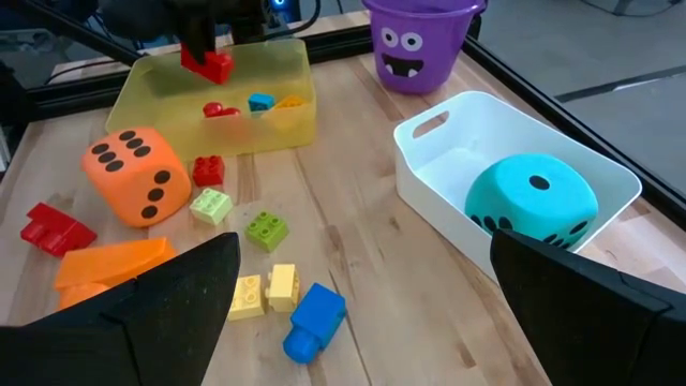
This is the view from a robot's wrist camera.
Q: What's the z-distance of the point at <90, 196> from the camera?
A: About 42.2 cm.
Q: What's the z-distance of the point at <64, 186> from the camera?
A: About 43.6 cm.
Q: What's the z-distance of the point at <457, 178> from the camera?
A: About 41.7 cm.
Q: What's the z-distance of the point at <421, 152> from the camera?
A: About 41.8 cm.
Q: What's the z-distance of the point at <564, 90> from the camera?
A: About 205.4 cm.
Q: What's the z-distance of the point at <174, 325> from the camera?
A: About 7.1 cm.
